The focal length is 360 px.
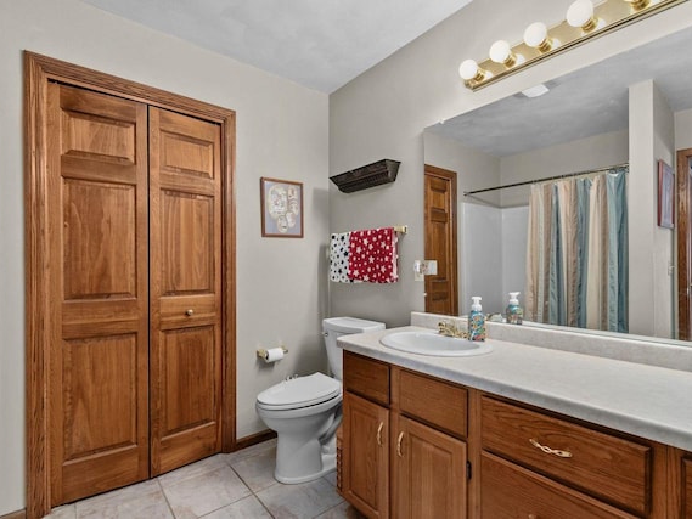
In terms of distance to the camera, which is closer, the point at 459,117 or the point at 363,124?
the point at 459,117

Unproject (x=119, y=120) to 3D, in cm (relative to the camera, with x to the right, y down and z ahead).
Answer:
(-122, -75, 199)

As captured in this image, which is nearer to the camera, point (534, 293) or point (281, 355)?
point (534, 293)

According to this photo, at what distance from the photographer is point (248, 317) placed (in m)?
2.41

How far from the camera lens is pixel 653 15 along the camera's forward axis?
1.24 metres

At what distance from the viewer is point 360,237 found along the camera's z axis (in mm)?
2342

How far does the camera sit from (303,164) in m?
2.68

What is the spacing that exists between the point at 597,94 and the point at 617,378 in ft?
3.52

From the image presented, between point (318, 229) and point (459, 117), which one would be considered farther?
point (318, 229)

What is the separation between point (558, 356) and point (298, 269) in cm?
176

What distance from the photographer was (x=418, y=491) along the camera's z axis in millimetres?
1306

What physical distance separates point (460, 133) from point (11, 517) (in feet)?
9.09

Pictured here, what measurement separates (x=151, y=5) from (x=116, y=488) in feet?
8.20

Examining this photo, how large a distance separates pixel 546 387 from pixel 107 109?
7.71 ft

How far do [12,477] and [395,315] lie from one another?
78.9 inches

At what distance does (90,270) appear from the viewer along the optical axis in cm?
191

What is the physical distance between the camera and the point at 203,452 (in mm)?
2243

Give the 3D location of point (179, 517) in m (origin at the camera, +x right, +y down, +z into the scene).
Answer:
(-0.78, 1.21, 1.73)

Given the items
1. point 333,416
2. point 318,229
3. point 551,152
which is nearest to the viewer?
point 551,152

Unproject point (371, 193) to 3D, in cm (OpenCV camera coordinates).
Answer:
(17, -44, 241)

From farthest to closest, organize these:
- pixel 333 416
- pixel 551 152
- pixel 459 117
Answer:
pixel 333 416
pixel 459 117
pixel 551 152

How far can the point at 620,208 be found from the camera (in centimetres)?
134

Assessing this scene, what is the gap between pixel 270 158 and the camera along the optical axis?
2518 millimetres
